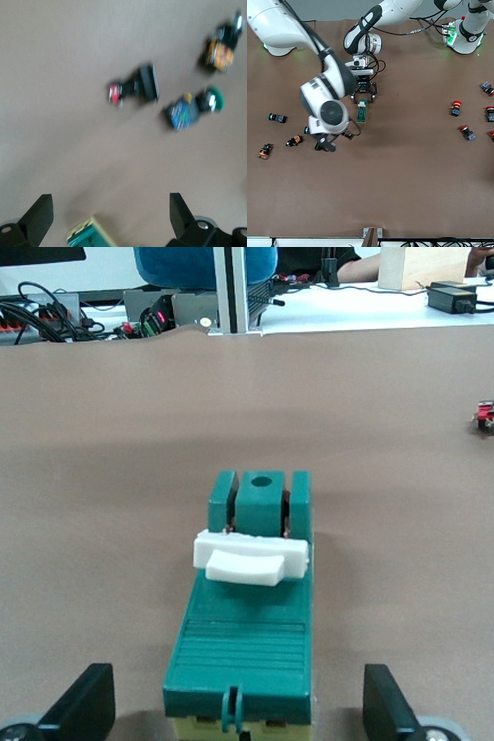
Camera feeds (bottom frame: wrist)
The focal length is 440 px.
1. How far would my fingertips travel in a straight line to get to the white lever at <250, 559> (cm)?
roughly 5.1cm
